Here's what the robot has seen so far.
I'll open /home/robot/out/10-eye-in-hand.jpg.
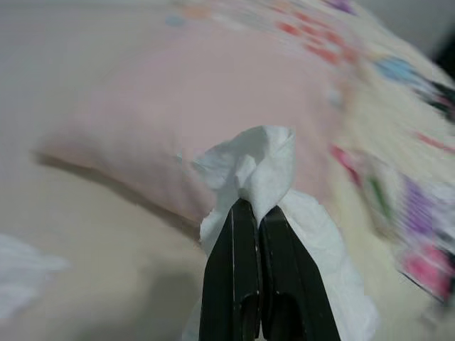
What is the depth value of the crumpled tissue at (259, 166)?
101mm.

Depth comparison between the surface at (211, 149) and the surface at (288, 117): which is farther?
The surface at (288, 117).

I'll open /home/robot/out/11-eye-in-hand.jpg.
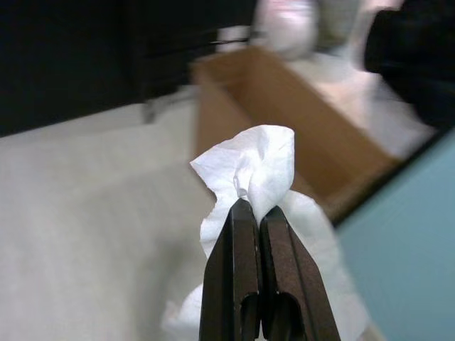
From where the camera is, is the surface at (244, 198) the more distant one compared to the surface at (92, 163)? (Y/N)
N.

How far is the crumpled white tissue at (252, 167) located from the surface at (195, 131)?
687mm.

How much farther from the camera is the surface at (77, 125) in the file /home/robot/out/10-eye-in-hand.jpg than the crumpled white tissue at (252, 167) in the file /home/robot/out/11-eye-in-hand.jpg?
250mm.

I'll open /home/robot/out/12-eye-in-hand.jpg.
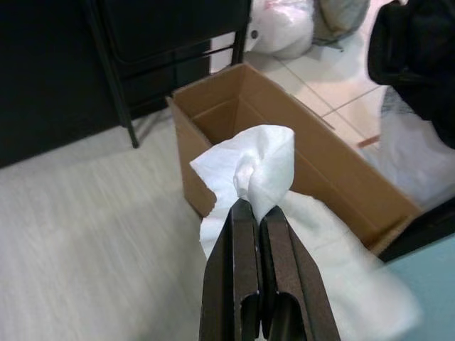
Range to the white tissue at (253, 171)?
99mm.

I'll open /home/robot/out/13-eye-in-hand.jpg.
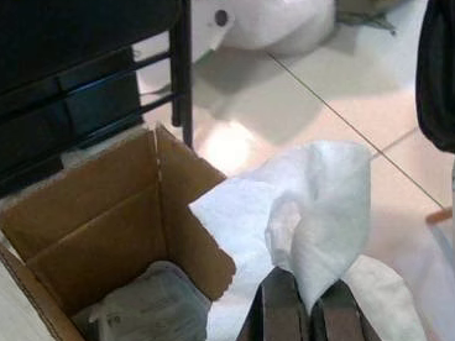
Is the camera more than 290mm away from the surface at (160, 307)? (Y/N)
Y.

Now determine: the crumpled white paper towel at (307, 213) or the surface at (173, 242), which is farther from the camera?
The surface at (173, 242).

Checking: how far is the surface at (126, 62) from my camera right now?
823mm.

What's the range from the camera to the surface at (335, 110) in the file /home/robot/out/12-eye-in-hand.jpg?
1113mm.

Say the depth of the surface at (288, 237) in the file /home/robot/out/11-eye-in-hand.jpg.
79mm.

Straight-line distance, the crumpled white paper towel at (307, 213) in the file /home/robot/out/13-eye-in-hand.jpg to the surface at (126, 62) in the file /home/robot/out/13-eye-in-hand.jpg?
765mm.

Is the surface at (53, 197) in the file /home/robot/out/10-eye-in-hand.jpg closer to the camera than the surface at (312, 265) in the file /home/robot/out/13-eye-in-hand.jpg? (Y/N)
N.

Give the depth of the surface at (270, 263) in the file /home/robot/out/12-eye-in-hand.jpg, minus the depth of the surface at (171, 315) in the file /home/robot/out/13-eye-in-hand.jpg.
-587mm.

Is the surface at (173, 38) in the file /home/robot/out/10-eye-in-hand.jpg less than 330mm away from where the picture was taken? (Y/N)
N.

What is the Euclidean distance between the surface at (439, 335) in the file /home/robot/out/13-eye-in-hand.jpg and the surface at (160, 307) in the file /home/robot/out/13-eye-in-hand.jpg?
471mm.

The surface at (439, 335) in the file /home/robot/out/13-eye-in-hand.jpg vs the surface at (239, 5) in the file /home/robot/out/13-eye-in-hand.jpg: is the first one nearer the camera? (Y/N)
Y.

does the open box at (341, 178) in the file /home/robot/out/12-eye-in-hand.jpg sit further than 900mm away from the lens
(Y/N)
N.

